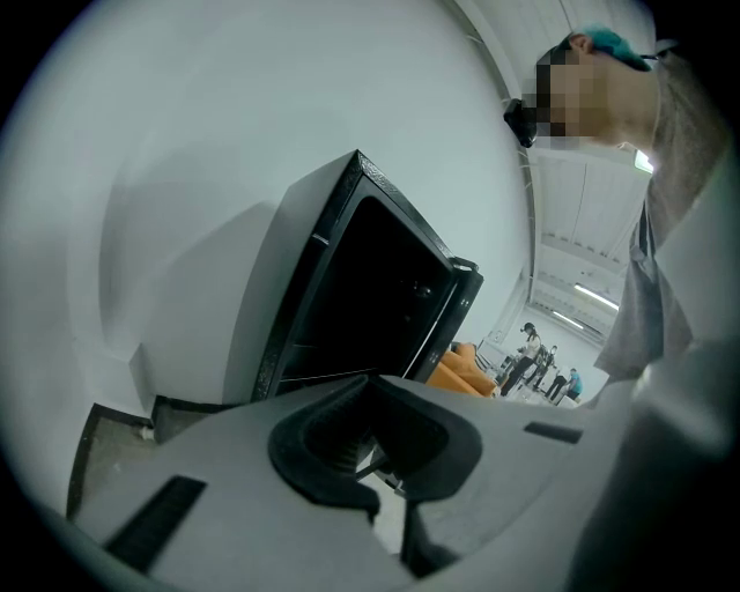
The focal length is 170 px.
What's the distance from my viewpoint to the point at (466,383)? Report lengths in m. Roughly is fine.
1.10
Distance from camera to the point at (257,194): does it exceed 0.2 m? Reply YES or NO.
YES.
Tell me which of the point at (491,356) and the point at (481,234) sits nearer to the lens.
point at (481,234)
Need depth of the point at (258,252) from the camera. Report lengths in m. Roughly is fine.
0.47
